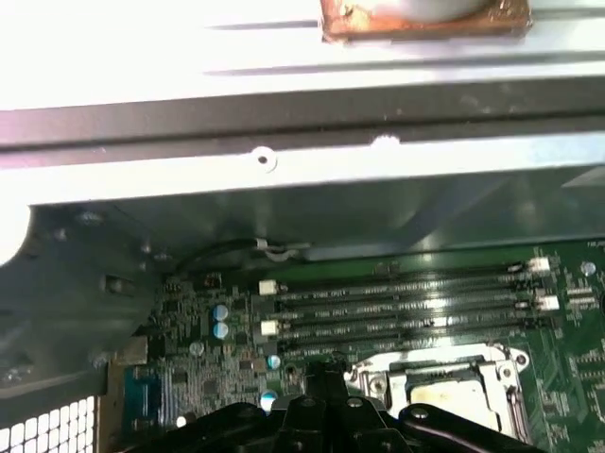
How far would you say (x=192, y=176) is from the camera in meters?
0.068

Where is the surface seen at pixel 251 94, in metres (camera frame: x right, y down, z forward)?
(-0.009, -0.026, 0.070)

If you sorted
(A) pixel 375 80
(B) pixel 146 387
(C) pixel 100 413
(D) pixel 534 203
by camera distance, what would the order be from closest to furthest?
(D) pixel 534 203 < (C) pixel 100 413 < (B) pixel 146 387 < (A) pixel 375 80

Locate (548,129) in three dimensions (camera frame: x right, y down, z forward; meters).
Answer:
(0.048, -0.020, 0.072)

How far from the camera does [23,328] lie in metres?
0.094

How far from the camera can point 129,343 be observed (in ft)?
0.593

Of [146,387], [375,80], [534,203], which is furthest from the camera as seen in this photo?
[375,80]

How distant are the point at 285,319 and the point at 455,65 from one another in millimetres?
215

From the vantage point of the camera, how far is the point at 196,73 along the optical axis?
260 mm

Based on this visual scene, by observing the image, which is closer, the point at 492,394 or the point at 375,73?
the point at 492,394

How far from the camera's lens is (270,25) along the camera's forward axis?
0.278 metres

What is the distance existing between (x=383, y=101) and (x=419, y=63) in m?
0.231

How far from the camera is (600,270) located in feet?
0.725

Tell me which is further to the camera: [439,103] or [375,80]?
[375,80]

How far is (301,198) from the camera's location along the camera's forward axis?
0.124 meters

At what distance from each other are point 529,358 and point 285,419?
0.170 metres

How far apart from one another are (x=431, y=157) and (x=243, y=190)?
0.036 metres

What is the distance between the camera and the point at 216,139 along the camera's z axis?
0.070 meters

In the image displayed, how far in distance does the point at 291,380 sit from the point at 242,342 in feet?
0.110

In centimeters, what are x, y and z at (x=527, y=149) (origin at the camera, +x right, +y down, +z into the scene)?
(4.3, -1.6, 7.1)

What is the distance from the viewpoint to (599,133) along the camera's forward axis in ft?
0.238

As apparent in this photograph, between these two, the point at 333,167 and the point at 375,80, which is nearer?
the point at 333,167
